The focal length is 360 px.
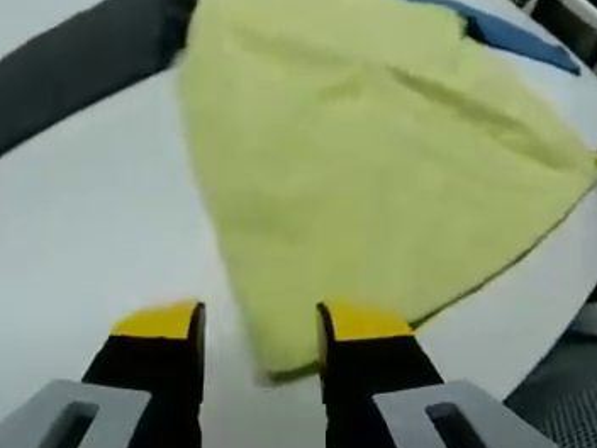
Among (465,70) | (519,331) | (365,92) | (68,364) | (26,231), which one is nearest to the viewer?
(68,364)

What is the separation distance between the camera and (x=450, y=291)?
0.174 m

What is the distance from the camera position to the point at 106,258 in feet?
0.483

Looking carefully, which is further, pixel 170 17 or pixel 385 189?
pixel 170 17

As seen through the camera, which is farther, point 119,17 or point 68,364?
point 119,17

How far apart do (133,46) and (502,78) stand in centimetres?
35.8

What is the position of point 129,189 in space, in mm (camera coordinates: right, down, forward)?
(-86, -16, 169)

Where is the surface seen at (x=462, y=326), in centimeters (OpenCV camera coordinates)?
(8.3, 5.5, 16.5)

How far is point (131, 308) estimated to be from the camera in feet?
0.458

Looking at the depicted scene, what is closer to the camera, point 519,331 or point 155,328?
point 155,328

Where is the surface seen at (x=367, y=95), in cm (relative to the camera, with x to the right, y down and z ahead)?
(5.1, -9.1, 24.6)

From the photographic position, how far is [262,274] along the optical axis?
16.1 cm

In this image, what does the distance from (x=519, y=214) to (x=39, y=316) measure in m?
0.280

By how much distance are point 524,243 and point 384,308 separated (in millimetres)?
115

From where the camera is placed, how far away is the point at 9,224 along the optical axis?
14.0 centimetres

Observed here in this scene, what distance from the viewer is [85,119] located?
186 millimetres

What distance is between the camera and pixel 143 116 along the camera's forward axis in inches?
7.74

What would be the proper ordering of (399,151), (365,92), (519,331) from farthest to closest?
(365,92) > (399,151) > (519,331)

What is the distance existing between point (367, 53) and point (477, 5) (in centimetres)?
35.7

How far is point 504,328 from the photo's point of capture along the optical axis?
16.8 centimetres

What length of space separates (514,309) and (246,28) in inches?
11.14

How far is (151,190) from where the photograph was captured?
171 mm
